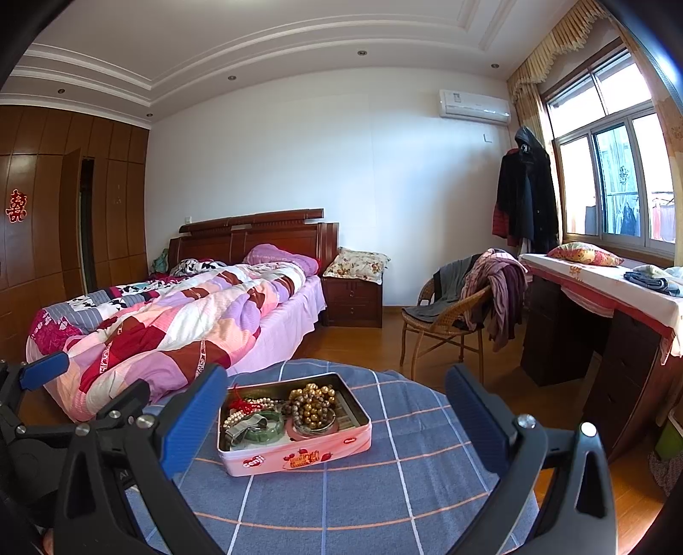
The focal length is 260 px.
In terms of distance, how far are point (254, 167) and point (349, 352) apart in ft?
7.061

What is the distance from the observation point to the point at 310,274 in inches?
86.05

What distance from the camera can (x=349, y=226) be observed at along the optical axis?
8.236 ft

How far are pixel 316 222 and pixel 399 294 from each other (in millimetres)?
1088

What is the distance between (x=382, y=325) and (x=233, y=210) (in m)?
2.001

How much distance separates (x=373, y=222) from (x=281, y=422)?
2.338 metres

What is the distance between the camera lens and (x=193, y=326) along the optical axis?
35.03 inches

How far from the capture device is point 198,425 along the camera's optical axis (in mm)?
79

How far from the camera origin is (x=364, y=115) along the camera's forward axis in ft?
7.360

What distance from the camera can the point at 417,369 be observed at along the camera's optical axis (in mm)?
1552

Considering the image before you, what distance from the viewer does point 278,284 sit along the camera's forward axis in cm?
156.6

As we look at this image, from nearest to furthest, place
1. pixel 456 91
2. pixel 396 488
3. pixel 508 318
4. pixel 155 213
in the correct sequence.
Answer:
1. pixel 396 488
2. pixel 508 318
3. pixel 456 91
4. pixel 155 213

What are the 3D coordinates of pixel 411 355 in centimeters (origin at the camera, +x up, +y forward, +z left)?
(-44.7, 172.7, -54.0)

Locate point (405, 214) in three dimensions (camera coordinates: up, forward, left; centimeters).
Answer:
(73.8, 240.2, -70.0)

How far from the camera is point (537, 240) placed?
5.191 ft

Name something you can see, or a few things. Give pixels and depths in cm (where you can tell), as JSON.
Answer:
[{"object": "dark desk", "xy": [597, 324]}, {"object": "pink open tin", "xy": [294, 454], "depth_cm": 26.7}, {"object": "green bangle", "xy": [265, 427]}, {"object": "golden bead string", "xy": [312, 403]}, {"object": "patchwork quilt", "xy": [171, 316], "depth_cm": 89.1}, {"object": "blue checked cloth", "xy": [405, 469], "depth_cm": 25.6}]

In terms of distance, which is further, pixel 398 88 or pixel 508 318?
pixel 398 88

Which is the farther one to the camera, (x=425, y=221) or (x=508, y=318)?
(x=425, y=221)
